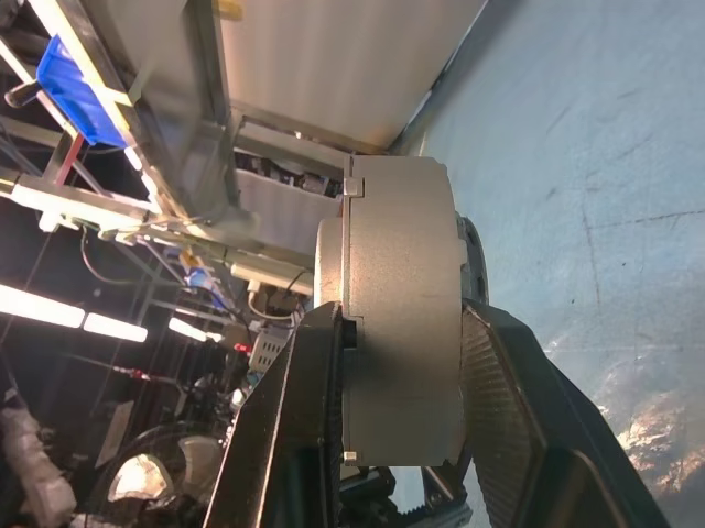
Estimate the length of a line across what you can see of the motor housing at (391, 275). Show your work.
True size: about 7.5 cm
Opposite edges: (391, 156), (391, 465)
Size in the image = 465 - 156 = 309 px
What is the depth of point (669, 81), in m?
0.208
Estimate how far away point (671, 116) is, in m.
0.201
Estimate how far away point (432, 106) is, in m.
0.717
